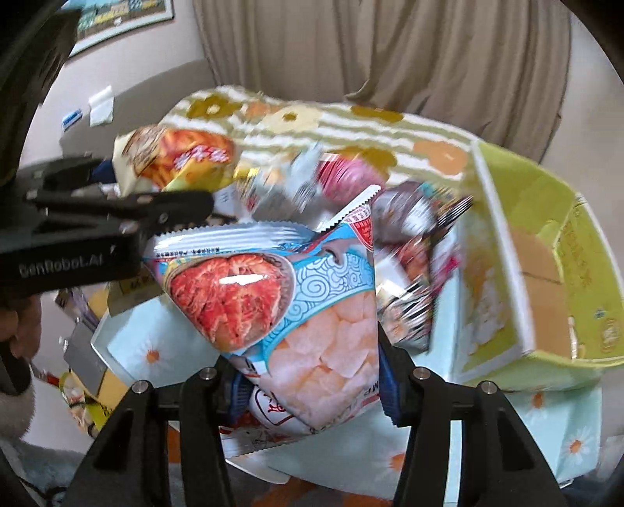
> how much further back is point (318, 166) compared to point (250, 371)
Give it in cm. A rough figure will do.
17 cm
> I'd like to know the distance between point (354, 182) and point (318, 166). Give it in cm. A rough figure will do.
4 cm
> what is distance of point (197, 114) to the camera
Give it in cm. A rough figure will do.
93 cm
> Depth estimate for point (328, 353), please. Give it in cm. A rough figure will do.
8 cm
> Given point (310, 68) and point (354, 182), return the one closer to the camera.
point (354, 182)
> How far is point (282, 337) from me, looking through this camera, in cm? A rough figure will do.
8 cm
